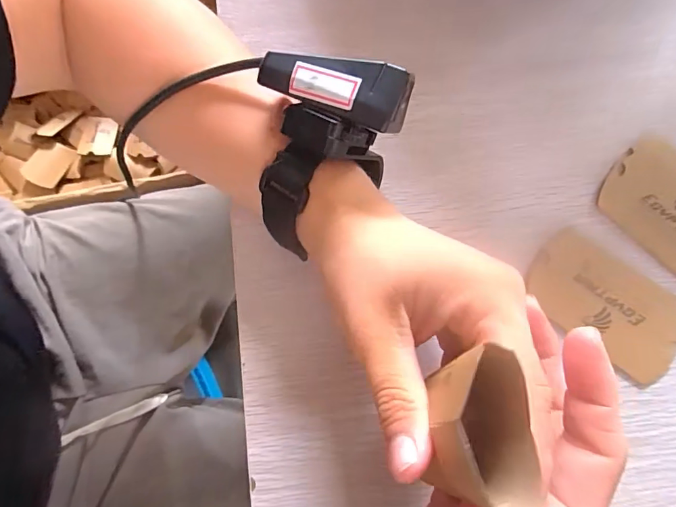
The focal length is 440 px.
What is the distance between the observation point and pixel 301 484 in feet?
0.82

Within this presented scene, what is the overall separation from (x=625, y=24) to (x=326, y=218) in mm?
291

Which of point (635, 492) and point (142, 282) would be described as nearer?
point (635, 492)

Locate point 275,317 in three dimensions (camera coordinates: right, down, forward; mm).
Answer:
(-39, 39, 273)

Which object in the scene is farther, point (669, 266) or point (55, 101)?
point (55, 101)

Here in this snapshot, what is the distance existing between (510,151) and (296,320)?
184 mm

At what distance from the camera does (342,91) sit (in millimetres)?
203

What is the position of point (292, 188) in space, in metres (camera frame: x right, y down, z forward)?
(-0.023, -0.033, 0.224)

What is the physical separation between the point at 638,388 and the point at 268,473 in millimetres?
223

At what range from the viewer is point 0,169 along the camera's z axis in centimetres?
77.3

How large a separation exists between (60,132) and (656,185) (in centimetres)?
85.8

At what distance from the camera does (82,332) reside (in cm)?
44.8

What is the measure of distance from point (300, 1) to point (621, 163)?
257mm

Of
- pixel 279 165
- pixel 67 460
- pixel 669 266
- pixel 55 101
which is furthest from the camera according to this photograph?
pixel 55 101

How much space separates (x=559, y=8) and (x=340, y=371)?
12.21 inches

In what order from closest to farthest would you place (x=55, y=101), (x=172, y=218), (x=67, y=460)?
(x=67, y=460) < (x=172, y=218) < (x=55, y=101)

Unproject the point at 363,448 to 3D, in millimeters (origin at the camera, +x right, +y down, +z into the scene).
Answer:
(14, 112, 254)

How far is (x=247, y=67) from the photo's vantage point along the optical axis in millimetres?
230

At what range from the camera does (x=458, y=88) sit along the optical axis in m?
0.32

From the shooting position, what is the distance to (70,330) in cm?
44.1

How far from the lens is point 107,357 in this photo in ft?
1.50

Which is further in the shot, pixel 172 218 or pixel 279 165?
pixel 172 218

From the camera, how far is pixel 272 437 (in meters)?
0.26
